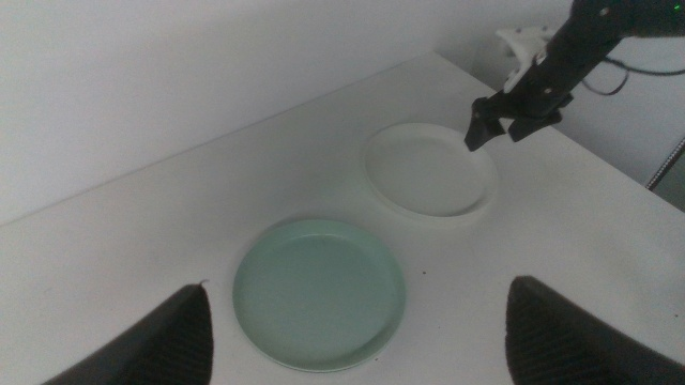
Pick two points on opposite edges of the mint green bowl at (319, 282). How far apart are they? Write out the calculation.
Real size ≈ 18.9 cm
Edges: (232, 296), (405, 296)
Size in the image = 405 − 232 = 173 px
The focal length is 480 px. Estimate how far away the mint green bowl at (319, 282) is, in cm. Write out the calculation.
Distance = focal length × real size ÷ size in the image = 480 × 18.9 ÷ 173 = 52.4 cm
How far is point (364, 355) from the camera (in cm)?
49.2
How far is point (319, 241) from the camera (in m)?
0.59
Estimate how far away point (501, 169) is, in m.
0.70
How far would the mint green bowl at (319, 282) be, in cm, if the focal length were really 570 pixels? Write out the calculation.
Distance = focal length × real size ÷ size in the image = 570 × 18.9 ÷ 173 = 62.3 cm
